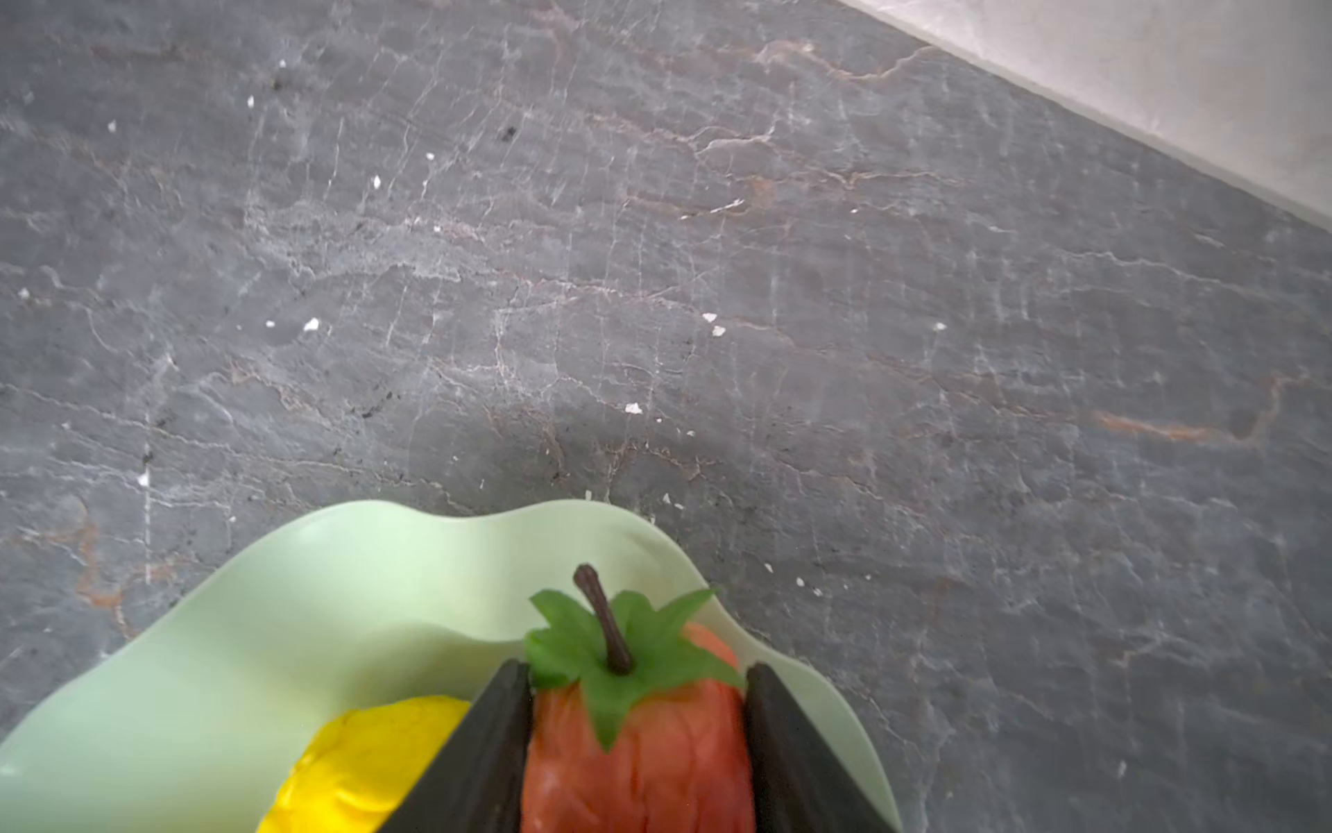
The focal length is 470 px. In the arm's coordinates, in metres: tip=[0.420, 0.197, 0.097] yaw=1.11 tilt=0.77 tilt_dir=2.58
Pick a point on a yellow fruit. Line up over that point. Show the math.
Yellow fruit: at (368, 756)
Spot straight below the gripper: (641, 680)
Offset right in the picture ≈ -0.065 m
Offset up in the picture ≈ -0.020 m
Picture right, in the arm's axes = (cos(yaw), sin(yaw)) = (cos(1.11), sin(1.11)) = (0.445, 0.896)
Picture up, in the arm's axes = (-sin(yaw), cos(yaw)) = (-0.896, 0.445)
Move = offset right × picture right + offset up × picture up = -0.065 × (0.445, 0.896) + (-0.020) × (-0.896, 0.445) = (-0.011, -0.067) m
New position = tip + move = (0.420, 0.197) + (-0.011, -0.067) = (0.409, 0.130) m
Distance to move = √((-0.011)² + (-0.067)²) = 0.068 m
Lined up before the move (within 0.02 m)? 0.068 ≥ 0.02, so no
